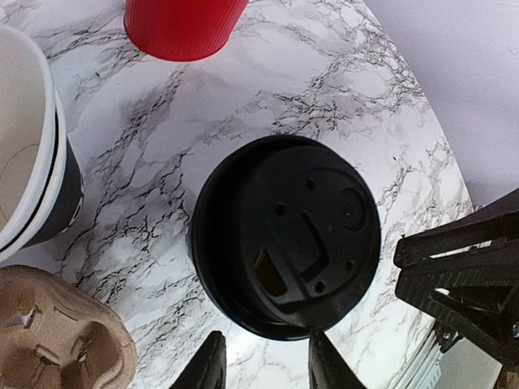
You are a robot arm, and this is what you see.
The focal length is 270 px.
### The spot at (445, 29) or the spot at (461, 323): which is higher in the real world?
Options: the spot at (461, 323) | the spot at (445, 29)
the spot at (461, 323)

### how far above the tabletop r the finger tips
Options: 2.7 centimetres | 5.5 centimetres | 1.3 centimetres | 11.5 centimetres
11.5 centimetres

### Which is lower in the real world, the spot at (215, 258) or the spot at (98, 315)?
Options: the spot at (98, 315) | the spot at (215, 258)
the spot at (98, 315)

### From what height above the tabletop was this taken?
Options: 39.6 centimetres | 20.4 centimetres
20.4 centimetres

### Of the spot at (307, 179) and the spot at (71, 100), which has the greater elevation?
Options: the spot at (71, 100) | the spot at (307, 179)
the spot at (307, 179)

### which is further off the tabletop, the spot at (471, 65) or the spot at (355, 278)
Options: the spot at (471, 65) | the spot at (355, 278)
the spot at (355, 278)

